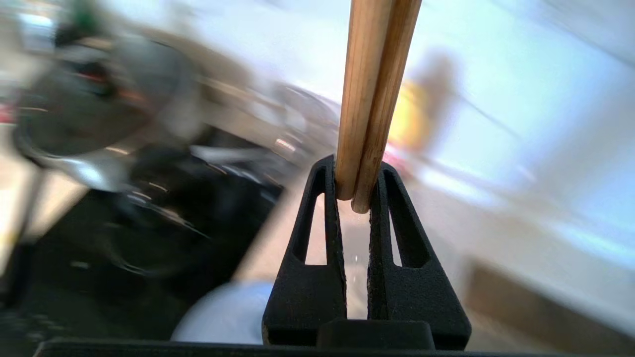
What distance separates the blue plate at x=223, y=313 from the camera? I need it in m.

Around 0.399 meters

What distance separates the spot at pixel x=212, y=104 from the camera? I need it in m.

Around 0.606 meters

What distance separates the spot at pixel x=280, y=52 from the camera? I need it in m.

Around 0.473 meters

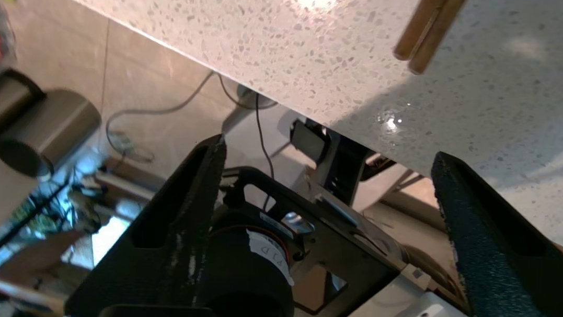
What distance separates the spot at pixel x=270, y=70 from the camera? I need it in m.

Around 0.210 meters

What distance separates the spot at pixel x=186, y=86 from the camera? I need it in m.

Around 1.240 meters

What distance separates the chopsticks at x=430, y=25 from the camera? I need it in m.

Around 0.120 meters

